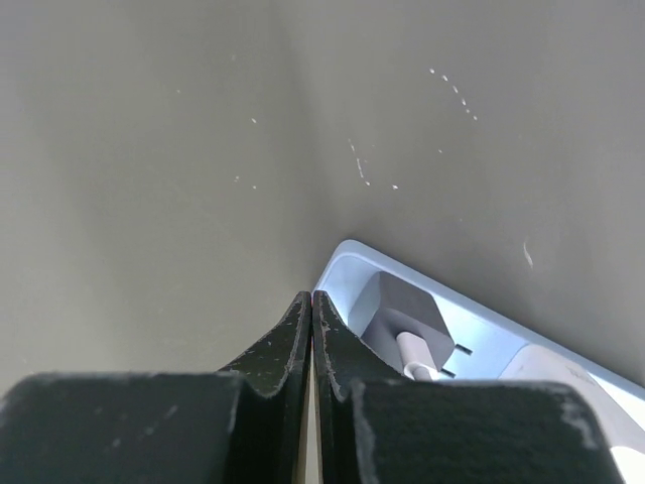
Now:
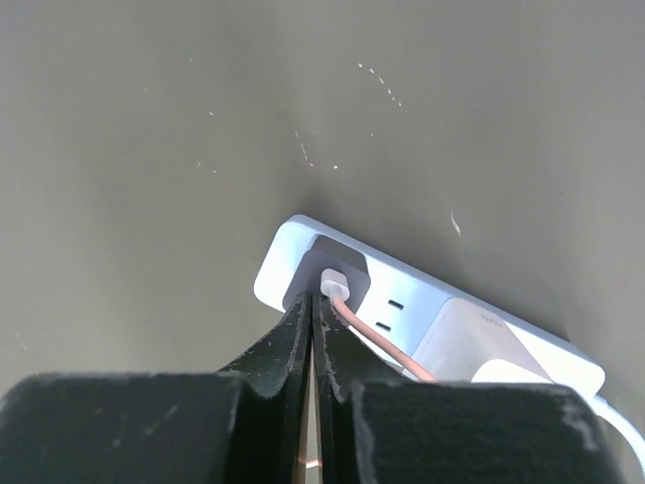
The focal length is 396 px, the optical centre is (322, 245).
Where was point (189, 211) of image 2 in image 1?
[223, 232]
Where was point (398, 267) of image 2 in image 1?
[467, 306]
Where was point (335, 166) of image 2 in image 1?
[394, 186]
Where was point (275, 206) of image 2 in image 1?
[323, 229]
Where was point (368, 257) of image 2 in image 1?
[435, 296]
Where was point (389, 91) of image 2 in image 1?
[463, 102]
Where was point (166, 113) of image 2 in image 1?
[201, 119]
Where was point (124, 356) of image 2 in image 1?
hidden
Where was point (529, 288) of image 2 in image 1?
[608, 330]
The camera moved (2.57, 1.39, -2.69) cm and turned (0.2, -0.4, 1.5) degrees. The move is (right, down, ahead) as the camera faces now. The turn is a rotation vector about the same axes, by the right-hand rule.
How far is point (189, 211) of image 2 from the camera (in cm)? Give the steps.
In image 1: (223, 232)
Lens distortion: small
Without the rotation = (223, 232) rotated by (-0.2, 0.4, -1.5) degrees = (226, 236)
Shift in x = 226 - 189 = 37 px
Pixels from centre = 226 - 322 = -96 px
Depth = (focal length * move right - pixels from centre * move ahead) / shift = (396 * 2.57 - (-96) * (-2.69)) / 37 = (1017.72 - 258.24) / 37 = 759.48 / 37 = 20.5 cm
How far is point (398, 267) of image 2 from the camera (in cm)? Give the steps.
In image 1: (467, 306)
Lens distortion: small
Without the rotation = (467, 306) rotated by (-0.2, 0.4, -1.5) degrees = (472, 304)
Shift in x = 472 - 398 = 74 px
Pixels from centre = 472 - 322 = 150 px
Depth = (focal length * move right - pixels from centre * move ahead) / shift = (396 * 2.57 - 150 * (-2.69)) / 74 = (1017.72 - (-403.5)) / 74 = 1421.22 / 74 = 19.2 cm
